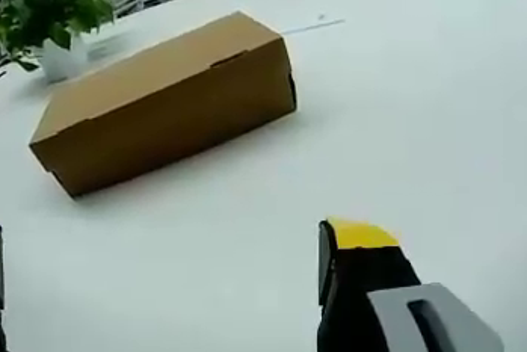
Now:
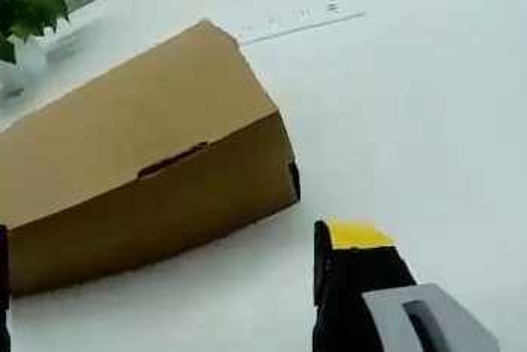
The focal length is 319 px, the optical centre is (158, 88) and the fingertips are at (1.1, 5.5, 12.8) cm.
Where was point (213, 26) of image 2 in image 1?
[243, 15]
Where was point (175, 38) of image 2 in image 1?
[214, 22]
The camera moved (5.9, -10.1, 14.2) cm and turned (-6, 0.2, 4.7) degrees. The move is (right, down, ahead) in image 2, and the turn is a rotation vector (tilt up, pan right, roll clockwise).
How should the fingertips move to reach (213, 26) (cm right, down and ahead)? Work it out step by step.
Match in image 1: (243, 15)
Lens distortion: too large to triangulate
Depth ≈ 26.7 cm
Right of the camera = (x − centre x) × depth / focal length = (213 − 158) × 26.7 / 319 = 4.6 cm
Down from the camera = (y − centre y) × depth / focal length = (26 − 88) × 26.7 / 319 = -5.2 cm
Offset = (right, down, depth) − fingertips = (4.6, -5.2, 26.7) − (1.1, 5.5, 12.8) = (3.5, -10.7, 13.9) cm
Between the fingers? no
